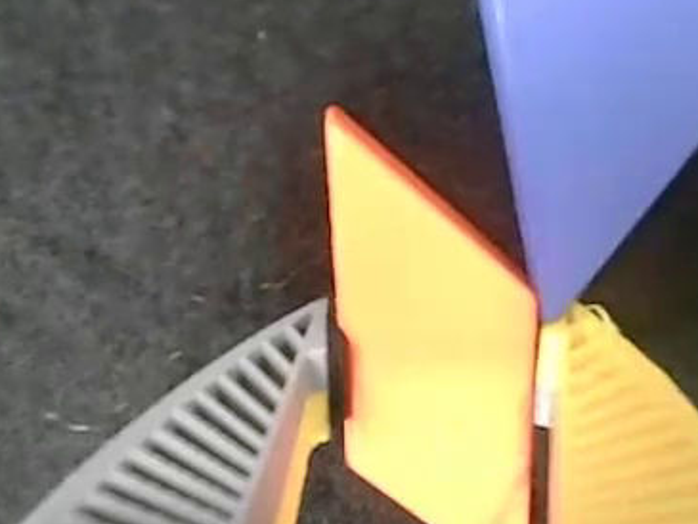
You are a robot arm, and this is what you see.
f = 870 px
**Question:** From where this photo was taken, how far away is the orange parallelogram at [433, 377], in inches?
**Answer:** Approximately 4.2 in.

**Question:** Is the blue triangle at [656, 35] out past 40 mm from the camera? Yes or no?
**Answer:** yes

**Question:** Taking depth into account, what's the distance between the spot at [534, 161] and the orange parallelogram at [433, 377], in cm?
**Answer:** Somewhere around 2.9 cm.

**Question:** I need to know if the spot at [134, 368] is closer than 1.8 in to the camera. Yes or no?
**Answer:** no

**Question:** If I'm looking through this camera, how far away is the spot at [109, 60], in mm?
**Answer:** About 97 mm from the camera.

